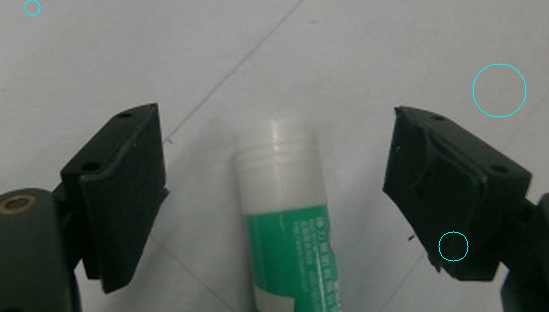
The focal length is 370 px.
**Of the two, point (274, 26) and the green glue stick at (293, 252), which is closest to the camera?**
Closer: the green glue stick at (293, 252)

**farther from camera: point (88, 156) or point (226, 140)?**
Point (226, 140), it's more distant.

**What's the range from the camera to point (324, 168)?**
The depth is 5.1 inches.

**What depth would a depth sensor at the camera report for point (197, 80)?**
It's about 5.1 inches away.

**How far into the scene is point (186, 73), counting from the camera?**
It's 5.1 inches away.

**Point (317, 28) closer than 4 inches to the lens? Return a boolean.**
false

